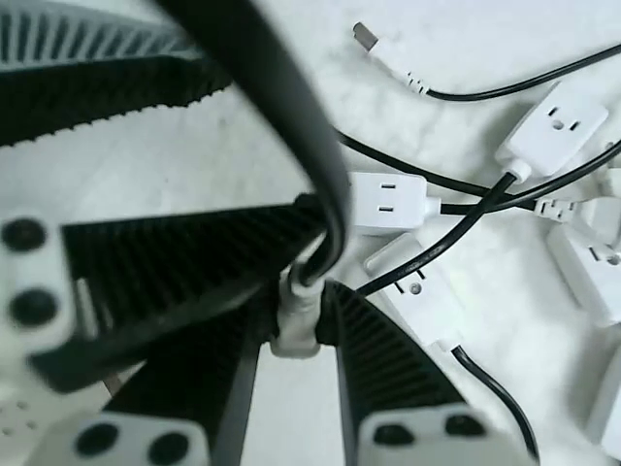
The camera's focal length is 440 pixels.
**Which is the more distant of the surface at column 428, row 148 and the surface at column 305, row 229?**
The farther one is the surface at column 428, row 148.

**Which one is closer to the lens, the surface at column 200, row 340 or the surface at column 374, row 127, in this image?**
the surface at column 200, row 340

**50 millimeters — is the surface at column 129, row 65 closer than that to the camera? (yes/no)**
No.

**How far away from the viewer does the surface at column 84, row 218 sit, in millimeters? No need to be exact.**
That's 263 millimeters.

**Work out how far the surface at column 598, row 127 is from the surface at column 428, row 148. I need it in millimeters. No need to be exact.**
It's about 87 millimeters.

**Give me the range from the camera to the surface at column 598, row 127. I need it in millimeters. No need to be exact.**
It's 232 millimeters away.

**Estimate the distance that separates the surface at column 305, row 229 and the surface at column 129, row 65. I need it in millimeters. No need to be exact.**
The distance is about 47 millimeters.

